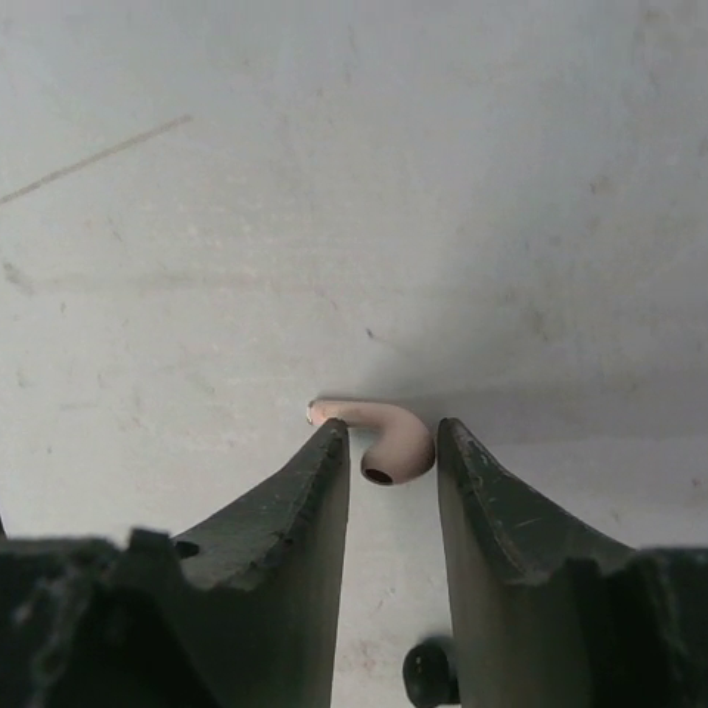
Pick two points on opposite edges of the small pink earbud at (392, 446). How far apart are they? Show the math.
Real size ≈ 2.6 cm
Endpoints: (344, 397), (420, 475)
Size in the image = √((420 - 344)² + (475 - 397)²) = 109 px
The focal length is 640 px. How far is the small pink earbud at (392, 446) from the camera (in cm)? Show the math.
Depth = focal length · real size / size in the image = 640 · 2.6 / 109 = 15.3 cm
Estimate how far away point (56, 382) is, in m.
0.163
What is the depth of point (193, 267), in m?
0.145
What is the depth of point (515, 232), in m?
0.132
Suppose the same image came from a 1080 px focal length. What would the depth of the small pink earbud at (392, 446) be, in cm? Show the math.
Depth = focal length · real size / size in the image = 1080 · 2.6 / 109 = 25.8 cm
